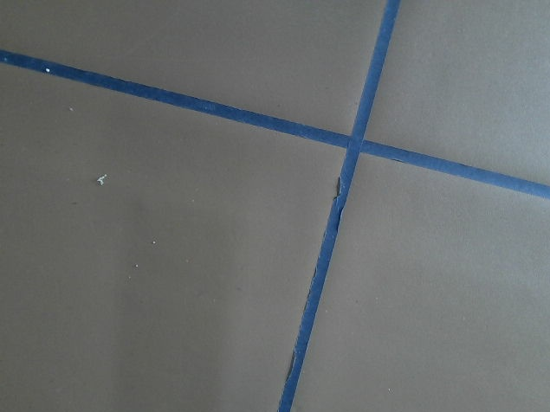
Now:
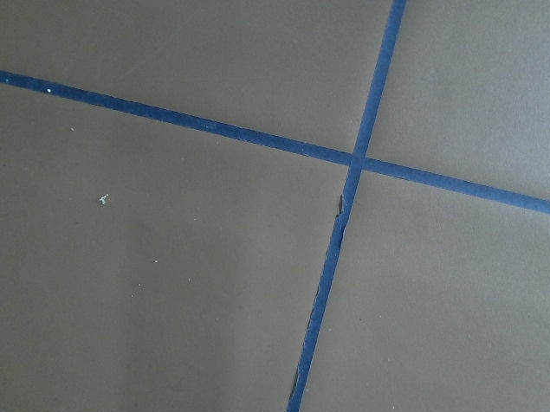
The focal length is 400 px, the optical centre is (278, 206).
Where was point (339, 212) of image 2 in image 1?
[336, 194]
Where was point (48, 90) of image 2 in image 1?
[47, 70]
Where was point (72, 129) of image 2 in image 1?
[70, 109]
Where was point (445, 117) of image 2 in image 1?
[442, 100]
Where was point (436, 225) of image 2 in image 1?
[432, 208]
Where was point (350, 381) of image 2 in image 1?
[346, 362]
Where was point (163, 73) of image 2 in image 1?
[162, 53]
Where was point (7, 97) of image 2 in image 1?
[5, 76]
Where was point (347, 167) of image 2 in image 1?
[345, 149]
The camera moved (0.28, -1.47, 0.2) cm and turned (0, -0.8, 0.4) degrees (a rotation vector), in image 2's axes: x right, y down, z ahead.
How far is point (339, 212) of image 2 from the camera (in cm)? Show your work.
Match in image 1: (336, 194)
Lens distortion: small
Corrected for the turn = (336, 194) rotated by (0, 0.8, -0.4) degrees = (342, 194)
Shift in y = 194 - 212 = -18 px
Pixels from centre = 194 - 206 = -12 px
Depth = (focal length · move down - pixels from centre · move ahead) / shift = (400 · (-1.47) - (-12) · 0.2) / (-18) = (-588 - (-2.4)) / (-18) = -585.6 / (-18) = 32.5 cm
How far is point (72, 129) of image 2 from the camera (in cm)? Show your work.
Match in image 1: (70, 109)
Lens distortion: small
Corrected for the turn = (70, 109) rotated by (0, 0.8, -0.4) degrees = (76, 111)
Shift in y = 111 - 129 = -18 px
Pixels from centre = 111 - 206 = -95 px
Depth = (focal length · move down - pixels from centre · move ahead) / shift = (400 · (-1.47) - (-95) · 0.2) / (-18) = (-588 - (-19)) / (-18) = -569 / (-18) = 31.6 cm
